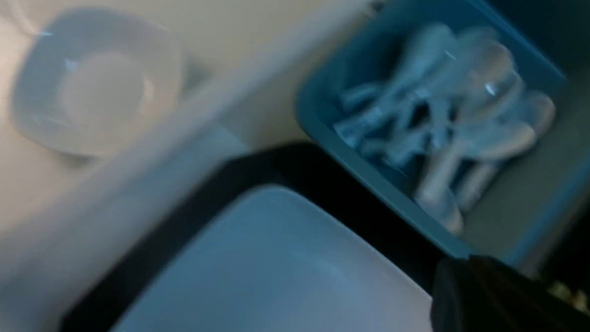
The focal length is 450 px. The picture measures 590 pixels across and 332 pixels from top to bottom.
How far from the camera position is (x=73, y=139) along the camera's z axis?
383 mm

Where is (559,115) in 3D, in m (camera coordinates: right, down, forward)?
(0.244, -0.047, 0.414)

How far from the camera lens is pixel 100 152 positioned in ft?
1.262

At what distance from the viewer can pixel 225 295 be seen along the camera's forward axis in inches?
14.89

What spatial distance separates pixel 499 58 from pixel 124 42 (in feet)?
1.071

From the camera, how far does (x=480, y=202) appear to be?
1.299 feet

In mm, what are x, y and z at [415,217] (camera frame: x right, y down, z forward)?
(89, 38, 329)

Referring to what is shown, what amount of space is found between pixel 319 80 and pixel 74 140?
21.2cm

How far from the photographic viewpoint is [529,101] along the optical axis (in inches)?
16.89

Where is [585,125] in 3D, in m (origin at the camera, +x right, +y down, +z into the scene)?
(0.242, -0.034, 0.372)

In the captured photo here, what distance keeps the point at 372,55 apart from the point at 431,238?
17.4cm

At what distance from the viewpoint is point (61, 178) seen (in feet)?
1.245

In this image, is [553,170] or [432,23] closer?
[553,170]

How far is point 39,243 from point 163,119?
0.141 meters

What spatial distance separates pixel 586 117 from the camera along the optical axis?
0.380m

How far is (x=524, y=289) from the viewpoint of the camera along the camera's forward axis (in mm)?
99

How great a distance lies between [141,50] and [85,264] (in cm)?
18.8

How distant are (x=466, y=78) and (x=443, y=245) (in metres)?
0.160

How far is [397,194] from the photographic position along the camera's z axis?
33.0cm
